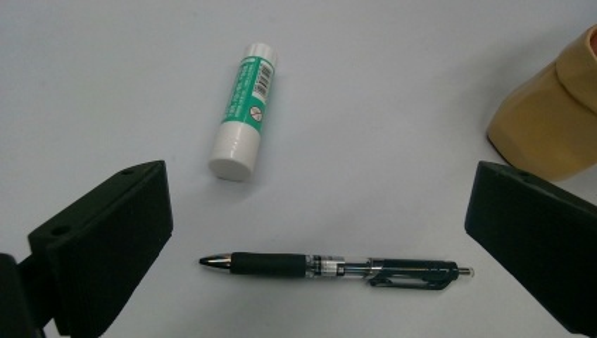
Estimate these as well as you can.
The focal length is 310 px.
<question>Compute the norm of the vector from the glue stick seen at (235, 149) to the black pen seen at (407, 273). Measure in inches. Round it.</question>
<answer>about 5 in</answer>
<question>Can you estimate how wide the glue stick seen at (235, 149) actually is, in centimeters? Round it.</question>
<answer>about 2 cm</answer>
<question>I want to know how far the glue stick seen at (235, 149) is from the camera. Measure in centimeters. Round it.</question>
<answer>about 17 cm</answer>
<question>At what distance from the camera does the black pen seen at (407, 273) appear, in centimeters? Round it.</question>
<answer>about 17 cm</answer>
